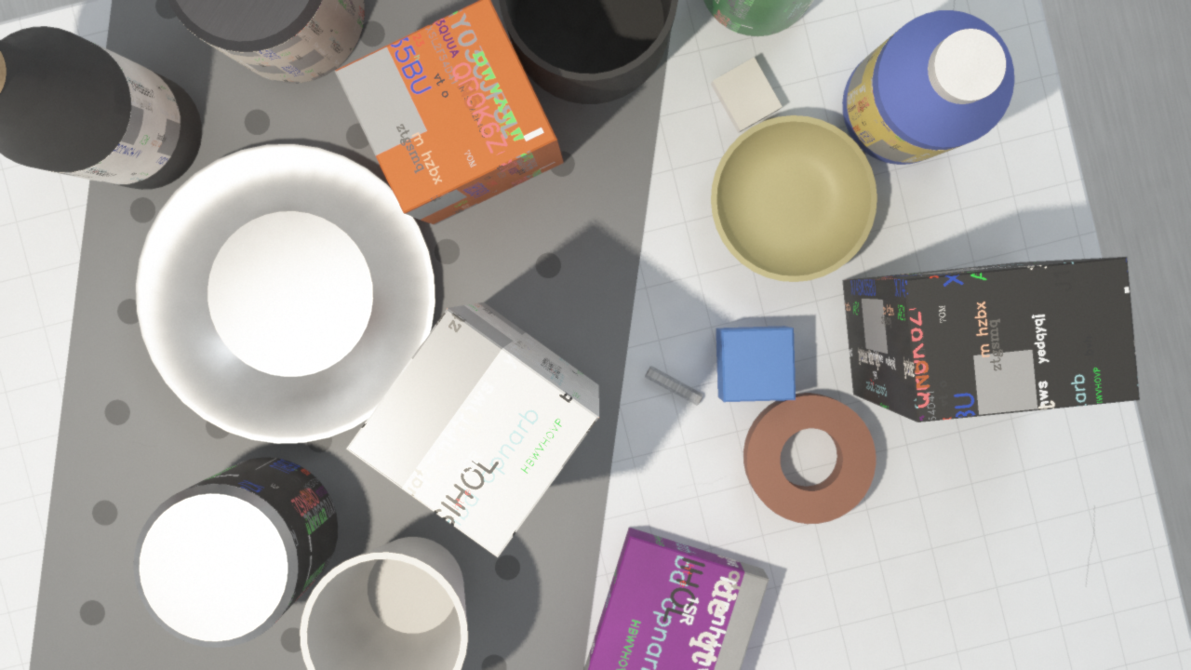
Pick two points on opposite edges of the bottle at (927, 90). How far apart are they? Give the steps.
Physical size ≈ 5.9 cm
Edge pixels: (902, 26), (951, 149)
Size in the image = sqrt((951 - 902)^2 + (149 - 26)^2) = 132 px
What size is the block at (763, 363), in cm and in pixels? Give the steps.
Physical size ≈ 3.8 cm
Edge pixels: (717, 365), (794, 362)
Size in the image = sqrt((794 - 717)^2 + (365 - 362)^2) = 77 px
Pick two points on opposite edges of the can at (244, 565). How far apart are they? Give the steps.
Physical size ≈ 7.2 cm
Edge pixels: (202, 481), (273, 624)
Size in the image = sqrt((273 - 202)^2 + (624 - 481)^2) = 160 px
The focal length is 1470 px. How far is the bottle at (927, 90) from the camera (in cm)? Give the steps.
Depth = focal length * physical size / size in the image = 1470 * 5.9 / 132 = 65.7 cm
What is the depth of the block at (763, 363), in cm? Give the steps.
Depth = focal length * physical size / size in the image = 1470 * 3.8 / 77 = 72.5 cm
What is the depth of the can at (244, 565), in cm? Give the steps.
Depth = focal length * physical size / size in the image = 1470 * 7.2 / 160 = 66.2 cm
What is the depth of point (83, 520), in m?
0.764
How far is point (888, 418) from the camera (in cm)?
76.2
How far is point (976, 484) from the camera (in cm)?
76.4
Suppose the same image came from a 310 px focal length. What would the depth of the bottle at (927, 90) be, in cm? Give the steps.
Depth = focal length * physical size / size in the image = 310 * 5.9 / 132 = 13.9 cm
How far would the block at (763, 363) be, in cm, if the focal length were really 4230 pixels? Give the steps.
Depth = focal length * physical size / size in the image = 4230 * 3.8 / 77 = 208.8 cm
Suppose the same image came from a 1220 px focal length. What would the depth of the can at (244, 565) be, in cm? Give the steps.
Depth = focal length * physical size / size in the image = 1220 * 7.2 / 160 = 54.9 cm
